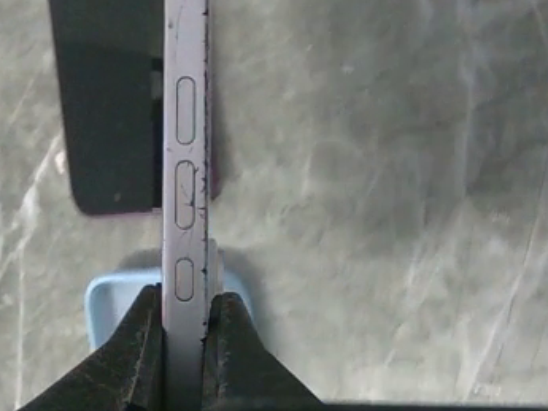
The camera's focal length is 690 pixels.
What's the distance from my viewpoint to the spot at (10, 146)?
Depth: 310 millimeters.
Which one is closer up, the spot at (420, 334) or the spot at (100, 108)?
Looks like the spot at (420, 334).
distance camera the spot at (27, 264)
Roughly 313 millimeters from the viewpoint.
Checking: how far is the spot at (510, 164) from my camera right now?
I'd say 172 millimeters.
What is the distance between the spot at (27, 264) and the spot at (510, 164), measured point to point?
~225 millimeters
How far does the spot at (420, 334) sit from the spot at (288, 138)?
Roughly 69 millimeters.
